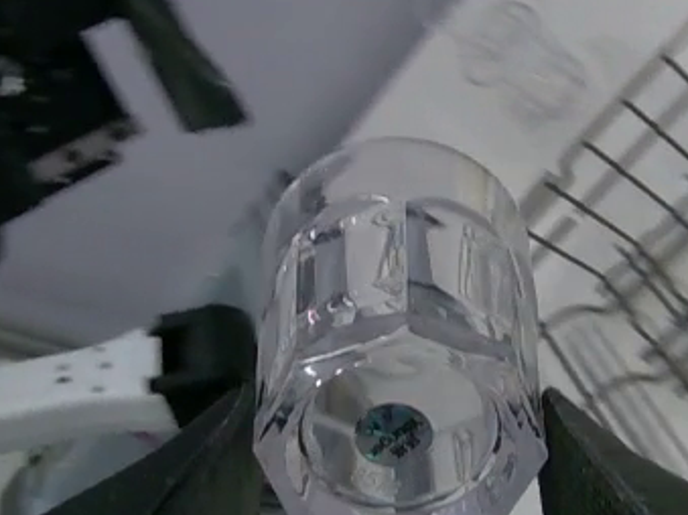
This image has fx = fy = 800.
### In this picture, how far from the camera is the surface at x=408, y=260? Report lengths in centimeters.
13.5 centimeters

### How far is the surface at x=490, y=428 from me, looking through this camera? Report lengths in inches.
5.0 inches

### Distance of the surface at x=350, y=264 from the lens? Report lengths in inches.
5.4 inches

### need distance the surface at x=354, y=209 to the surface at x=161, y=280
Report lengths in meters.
0.785 meters

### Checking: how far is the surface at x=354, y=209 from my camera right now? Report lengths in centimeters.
14.9 centimeters

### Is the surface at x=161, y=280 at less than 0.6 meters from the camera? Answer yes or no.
no

